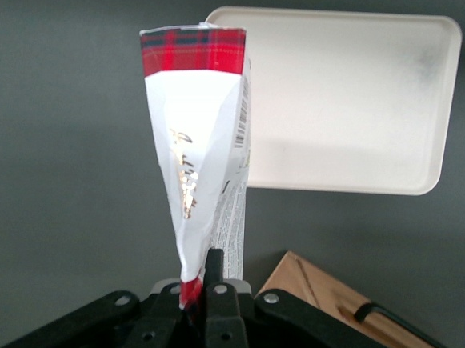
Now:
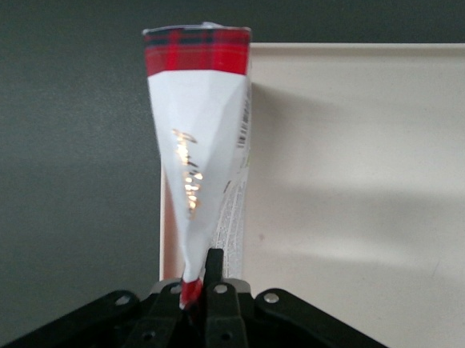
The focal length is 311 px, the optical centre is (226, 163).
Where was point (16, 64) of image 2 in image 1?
[126, 13]
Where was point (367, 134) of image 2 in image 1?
[293, 52]
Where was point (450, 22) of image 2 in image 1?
[330, 2]
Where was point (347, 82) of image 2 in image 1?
[285, 28]
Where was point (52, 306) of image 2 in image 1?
[143, 135]
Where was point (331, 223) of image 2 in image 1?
[275, 93]
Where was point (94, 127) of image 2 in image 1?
hidden
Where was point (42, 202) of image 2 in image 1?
[138, 83]
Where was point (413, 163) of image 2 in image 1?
[312, 66]
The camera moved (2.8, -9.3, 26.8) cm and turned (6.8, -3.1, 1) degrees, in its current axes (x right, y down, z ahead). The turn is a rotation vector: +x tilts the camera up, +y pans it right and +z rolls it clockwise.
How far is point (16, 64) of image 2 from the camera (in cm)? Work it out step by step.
Same point in image 1: (126, 13)
Lens distortion: small
With the camera's turn undone = (126, 13) rotated by (-6.8, 3.1, -1) degrees = (146, 60)
Disparity in x = 146 - 16 = 130 px
Pixels from centre = 146 - 226 = -80 px
Depth = (focal length × move right - pixels from centre × move ahead) / disparity = (311 × 2.8 - (-80) × 26.8) / 130 = (870.8 - (-2144)) / 130 = 3014.8 / 130 = 23.2 cm
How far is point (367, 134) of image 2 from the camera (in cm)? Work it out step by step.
Same point in image 1: (293, 52)
Lens distortion: small
With the camera's turn undone = (293, 52) rotated by (-6.8, 3.1, -1) degrees = (307, 90)
Disparity in x = 307 - 367 = -60 px
Pixels from centre = 307 - 226 = 81 px
Depth = (focal length × move right - pixels from centre × move ahead) / disparity = (311 × 2.8 - 81 × 26.8) / (-60) = (870.8 - 2170.8) / (-60) = -1300 / (-60) = 21.7 cm
